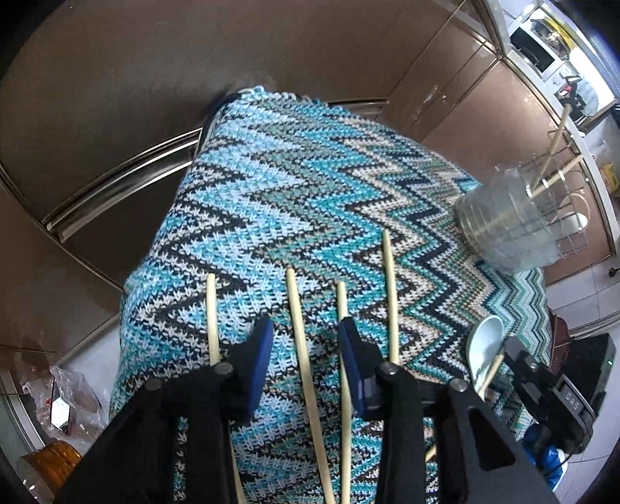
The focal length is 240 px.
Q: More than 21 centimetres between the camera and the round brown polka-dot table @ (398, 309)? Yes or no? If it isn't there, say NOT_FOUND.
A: NOT_FOUND
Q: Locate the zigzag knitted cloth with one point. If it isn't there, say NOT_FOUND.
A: (293, 187)
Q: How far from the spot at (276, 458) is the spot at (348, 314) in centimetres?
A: 10.0 centimetres
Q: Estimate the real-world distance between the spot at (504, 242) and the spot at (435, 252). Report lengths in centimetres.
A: 8.5 centimetres
